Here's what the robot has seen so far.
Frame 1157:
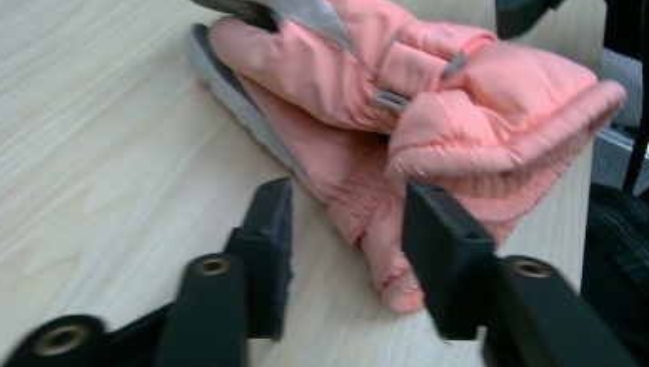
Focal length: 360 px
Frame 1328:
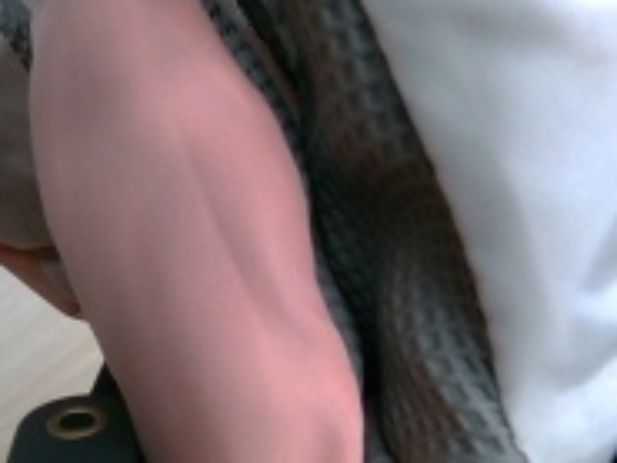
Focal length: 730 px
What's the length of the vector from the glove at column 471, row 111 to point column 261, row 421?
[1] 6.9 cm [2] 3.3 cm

2

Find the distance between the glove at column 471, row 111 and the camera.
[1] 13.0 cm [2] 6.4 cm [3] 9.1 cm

2

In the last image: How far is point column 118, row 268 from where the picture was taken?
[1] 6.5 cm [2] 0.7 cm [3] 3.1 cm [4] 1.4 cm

1

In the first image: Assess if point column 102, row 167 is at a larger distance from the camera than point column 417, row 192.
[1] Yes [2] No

1

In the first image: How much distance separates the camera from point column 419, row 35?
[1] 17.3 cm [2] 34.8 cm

1

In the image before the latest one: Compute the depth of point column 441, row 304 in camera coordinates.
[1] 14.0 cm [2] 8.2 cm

2

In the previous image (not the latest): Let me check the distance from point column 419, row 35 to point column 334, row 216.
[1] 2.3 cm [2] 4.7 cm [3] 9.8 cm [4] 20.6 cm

3

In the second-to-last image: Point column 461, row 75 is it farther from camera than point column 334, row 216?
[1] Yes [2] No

2

